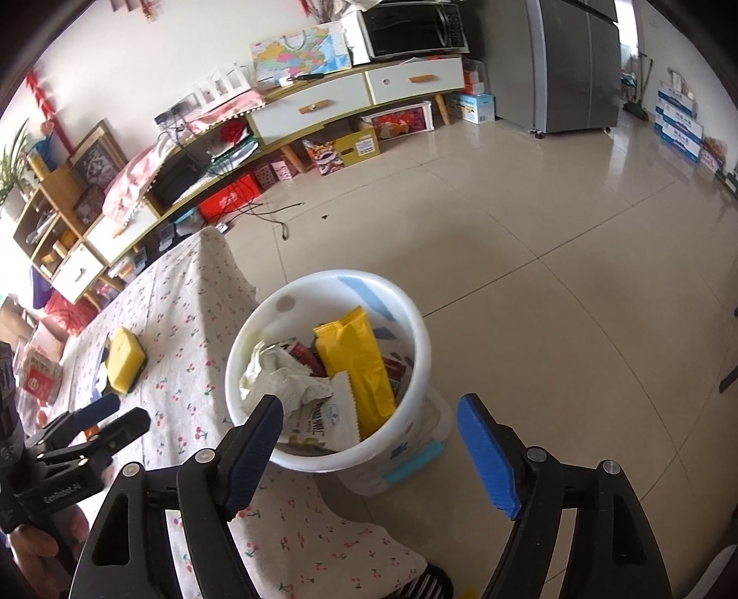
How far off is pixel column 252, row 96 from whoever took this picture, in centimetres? Depth: 74.6 centimetres.
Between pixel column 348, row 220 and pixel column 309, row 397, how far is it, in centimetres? 72.0 centimetres
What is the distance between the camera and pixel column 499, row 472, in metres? About 0.069 metres.
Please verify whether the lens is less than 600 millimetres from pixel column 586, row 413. Yes
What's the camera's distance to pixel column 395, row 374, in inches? It's about 13.6 inches away.
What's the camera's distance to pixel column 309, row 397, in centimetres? Depth: 21.2 centimetres.
